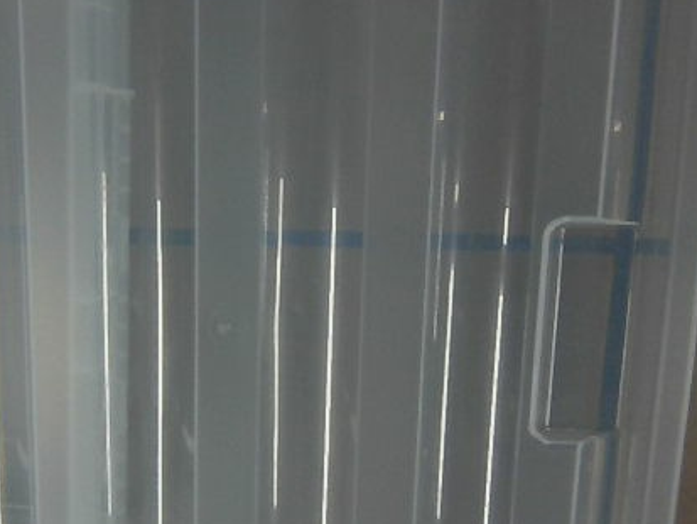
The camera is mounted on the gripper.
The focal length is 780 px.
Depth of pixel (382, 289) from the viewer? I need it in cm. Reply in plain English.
The estimated depth of pixel (382, 289) from the camera is 47.8 cm.
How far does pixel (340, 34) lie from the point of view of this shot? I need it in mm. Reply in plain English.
The z-distance from the camera to pixel (340, 34) is 453 mm.
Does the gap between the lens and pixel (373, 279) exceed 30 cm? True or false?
true
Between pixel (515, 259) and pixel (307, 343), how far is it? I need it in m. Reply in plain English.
Straight-line distance, pixel (307, 343) to pixel (515, 259): 0.136 m.
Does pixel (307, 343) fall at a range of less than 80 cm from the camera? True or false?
true
